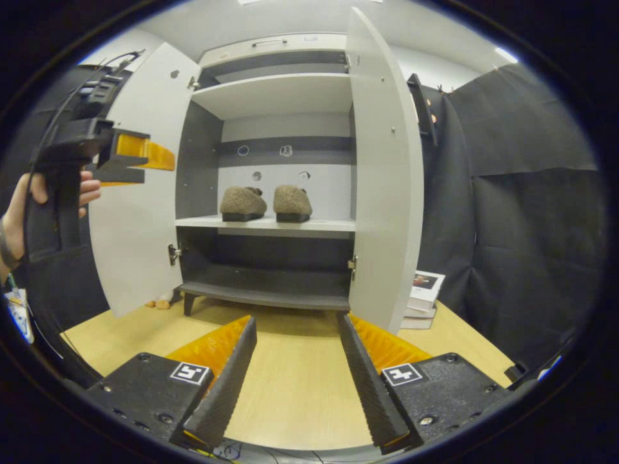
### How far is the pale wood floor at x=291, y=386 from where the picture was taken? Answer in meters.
~0.28 meters

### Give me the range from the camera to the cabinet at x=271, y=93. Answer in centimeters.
~50 centimeters

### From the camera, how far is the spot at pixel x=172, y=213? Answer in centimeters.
~45 centimeters

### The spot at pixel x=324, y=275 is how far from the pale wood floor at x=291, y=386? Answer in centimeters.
~37 centimeters

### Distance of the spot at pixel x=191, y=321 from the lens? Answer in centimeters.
~45 centimeters

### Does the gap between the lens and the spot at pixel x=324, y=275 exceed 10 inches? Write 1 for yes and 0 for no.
1

